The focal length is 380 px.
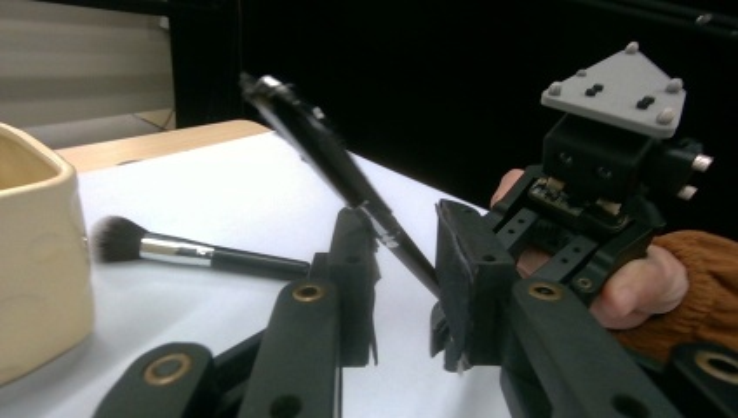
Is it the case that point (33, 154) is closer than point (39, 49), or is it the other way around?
point (33, 154)

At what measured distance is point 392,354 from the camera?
0.267 m

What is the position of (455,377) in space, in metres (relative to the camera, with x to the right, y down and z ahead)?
(0.060, 0.118, 0.264)

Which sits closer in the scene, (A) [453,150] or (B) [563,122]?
(B) [563,122]

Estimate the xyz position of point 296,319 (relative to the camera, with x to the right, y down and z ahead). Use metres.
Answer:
(-0.012, 0.018, 0.063)

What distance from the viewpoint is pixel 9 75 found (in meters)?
1.142

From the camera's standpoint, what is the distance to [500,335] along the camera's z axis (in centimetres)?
7.9

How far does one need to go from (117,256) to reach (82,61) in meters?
1.411

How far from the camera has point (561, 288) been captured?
71 millimetres

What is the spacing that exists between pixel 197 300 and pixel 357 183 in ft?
0.759

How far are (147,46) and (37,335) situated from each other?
1.615 m

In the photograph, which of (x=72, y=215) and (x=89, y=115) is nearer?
(x=72, y=215)

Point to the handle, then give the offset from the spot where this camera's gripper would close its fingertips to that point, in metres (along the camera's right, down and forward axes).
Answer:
[340, 166], offset (-0.015, -0.016, -0.038)

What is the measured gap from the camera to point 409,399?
24.0 cm

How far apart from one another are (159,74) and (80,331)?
1.651 metres

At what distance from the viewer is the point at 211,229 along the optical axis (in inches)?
13.32

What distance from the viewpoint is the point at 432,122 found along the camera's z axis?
1019mm

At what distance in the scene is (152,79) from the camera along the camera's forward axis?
154.3cm
